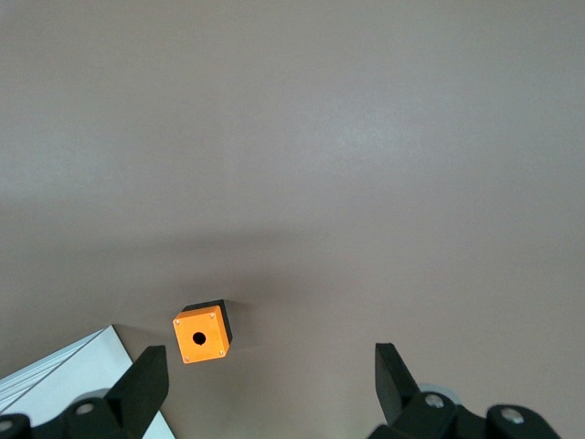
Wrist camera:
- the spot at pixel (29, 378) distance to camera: 50.8 centimetres
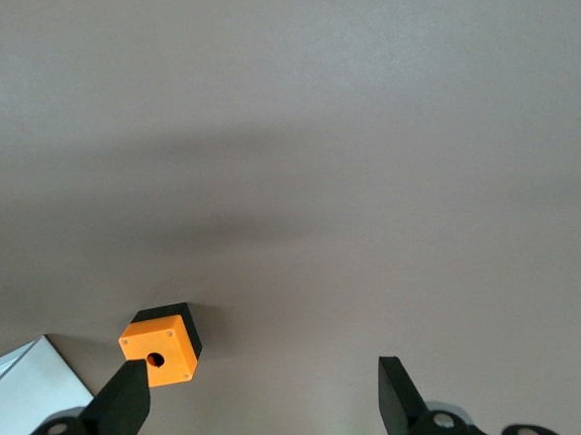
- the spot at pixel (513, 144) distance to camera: 44.6 centimetres
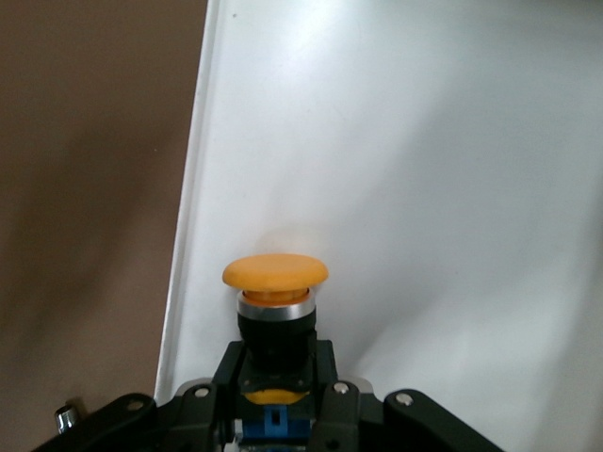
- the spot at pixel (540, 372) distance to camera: 20.4 centimetres
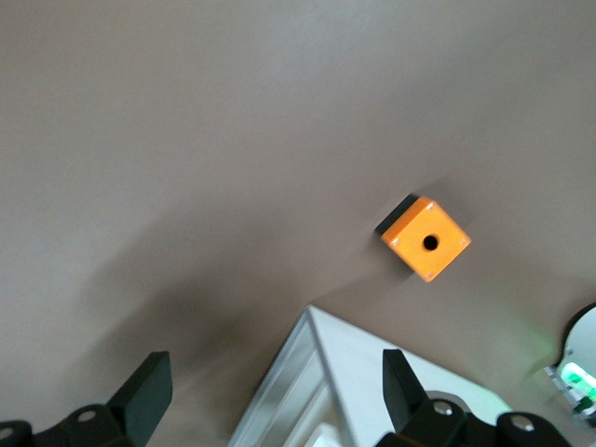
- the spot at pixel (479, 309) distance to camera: 53.4 centimetres
